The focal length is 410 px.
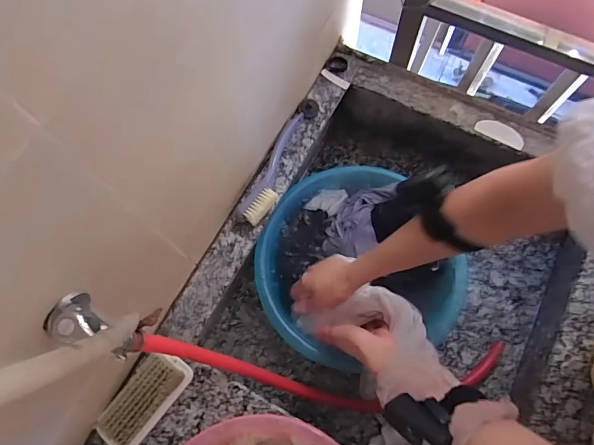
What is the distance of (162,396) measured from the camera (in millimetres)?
563

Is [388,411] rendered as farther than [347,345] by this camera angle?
No

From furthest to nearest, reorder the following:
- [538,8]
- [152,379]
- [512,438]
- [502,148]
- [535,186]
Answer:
[502,148]
[538,8]
[152,379]
[535,186]
[512,438]

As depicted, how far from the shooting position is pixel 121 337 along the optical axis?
0.343m

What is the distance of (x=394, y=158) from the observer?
35.66 inches

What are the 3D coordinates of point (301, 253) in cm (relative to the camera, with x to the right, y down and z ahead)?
(0.9, 5.6, 74.8)

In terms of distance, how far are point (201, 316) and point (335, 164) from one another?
17.74 inches

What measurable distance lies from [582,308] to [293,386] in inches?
17.83

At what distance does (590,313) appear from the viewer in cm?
61.3

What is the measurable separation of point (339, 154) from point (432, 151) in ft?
0.652

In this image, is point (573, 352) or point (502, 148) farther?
point (502, 148)

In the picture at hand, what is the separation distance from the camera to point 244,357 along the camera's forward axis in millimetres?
768

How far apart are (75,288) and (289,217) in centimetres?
41.3

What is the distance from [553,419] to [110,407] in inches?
23.72

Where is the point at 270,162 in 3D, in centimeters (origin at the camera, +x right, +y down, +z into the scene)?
(-4.7, -10.4, 72.5)

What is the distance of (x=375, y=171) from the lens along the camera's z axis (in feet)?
2.501

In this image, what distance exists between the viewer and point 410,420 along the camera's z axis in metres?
0.415

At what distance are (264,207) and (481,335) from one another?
18.50 inches

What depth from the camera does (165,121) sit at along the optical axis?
44.3 cm

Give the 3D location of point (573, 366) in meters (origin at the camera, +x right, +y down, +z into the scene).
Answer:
(0.392, 0.204, 0.589)

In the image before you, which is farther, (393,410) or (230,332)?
(230,332)

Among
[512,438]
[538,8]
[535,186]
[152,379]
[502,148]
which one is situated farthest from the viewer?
[502,148]

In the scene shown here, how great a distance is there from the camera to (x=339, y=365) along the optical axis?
641mm
